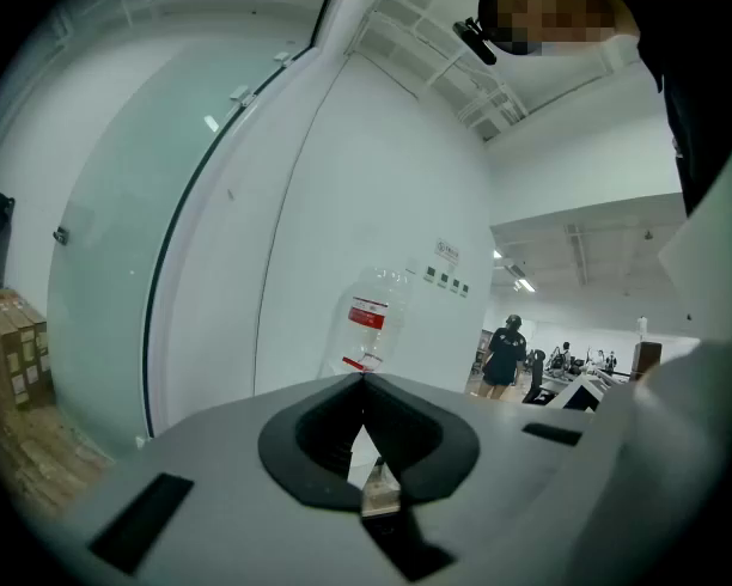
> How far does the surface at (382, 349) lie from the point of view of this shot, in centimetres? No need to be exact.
About 74 cm.
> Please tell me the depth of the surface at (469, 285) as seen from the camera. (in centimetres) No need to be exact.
It's 123 cm away.
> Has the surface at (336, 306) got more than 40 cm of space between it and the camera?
Yep
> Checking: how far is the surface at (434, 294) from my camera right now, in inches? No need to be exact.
Roughly 43 in.
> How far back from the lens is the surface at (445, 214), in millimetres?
1114 mm.
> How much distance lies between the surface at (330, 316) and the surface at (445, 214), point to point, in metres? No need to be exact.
That's roughly 1.00 m.
